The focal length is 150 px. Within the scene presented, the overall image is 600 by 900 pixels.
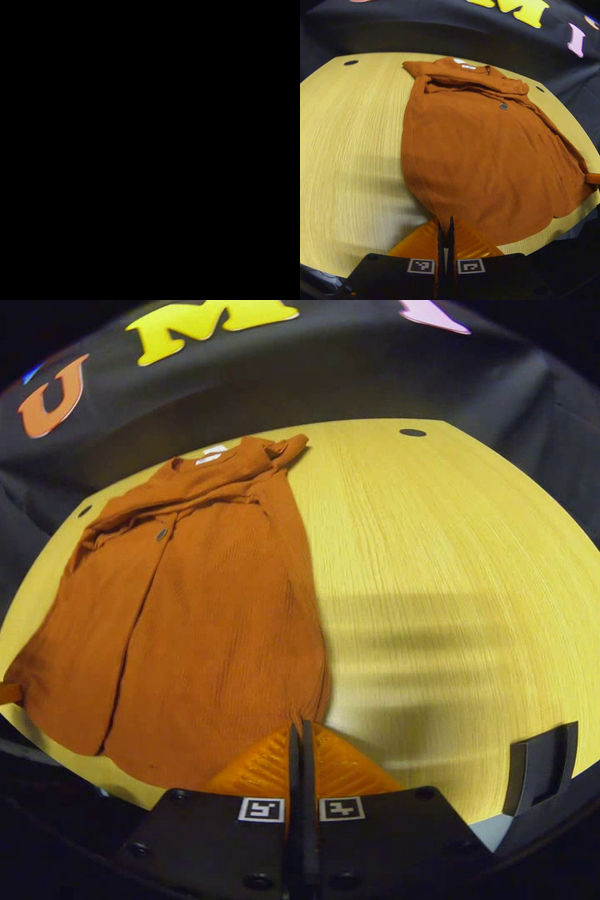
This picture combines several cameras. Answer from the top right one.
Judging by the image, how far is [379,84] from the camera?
317 millimetres

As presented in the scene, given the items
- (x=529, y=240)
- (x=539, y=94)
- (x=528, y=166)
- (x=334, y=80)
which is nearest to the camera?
(x=529, y=240)

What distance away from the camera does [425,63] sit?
0.380m

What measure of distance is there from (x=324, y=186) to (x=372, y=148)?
9.9 centimetres

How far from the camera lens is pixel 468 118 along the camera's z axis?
0.288 metres

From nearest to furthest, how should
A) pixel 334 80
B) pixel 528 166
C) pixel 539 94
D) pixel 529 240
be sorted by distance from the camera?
pixel 529 240
pixel 528 166
pixel 334 80
pixel 539 94

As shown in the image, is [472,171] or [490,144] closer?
[472,171]

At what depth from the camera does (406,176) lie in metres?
0.186

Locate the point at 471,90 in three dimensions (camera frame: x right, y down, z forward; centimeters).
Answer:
(5.7, -17.8, 37.1)

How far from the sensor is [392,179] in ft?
0.605

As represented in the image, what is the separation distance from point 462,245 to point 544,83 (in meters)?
1.011

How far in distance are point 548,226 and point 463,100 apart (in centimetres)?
33.8

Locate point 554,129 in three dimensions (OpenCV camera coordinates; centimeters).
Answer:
(30.2, -7.0, 36.0)

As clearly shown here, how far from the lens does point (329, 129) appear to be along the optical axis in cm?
20.9

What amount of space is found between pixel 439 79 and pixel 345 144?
0.891 ft

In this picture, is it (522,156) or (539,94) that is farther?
(539,94)

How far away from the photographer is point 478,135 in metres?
0.267

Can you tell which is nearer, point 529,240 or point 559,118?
point 529,240

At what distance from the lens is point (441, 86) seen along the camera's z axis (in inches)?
13.55

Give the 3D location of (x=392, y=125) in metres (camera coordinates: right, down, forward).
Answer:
(-0.099, -0.050, 0.244)

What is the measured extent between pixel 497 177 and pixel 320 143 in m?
0.299

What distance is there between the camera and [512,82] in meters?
0.455

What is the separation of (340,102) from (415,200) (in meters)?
0.285
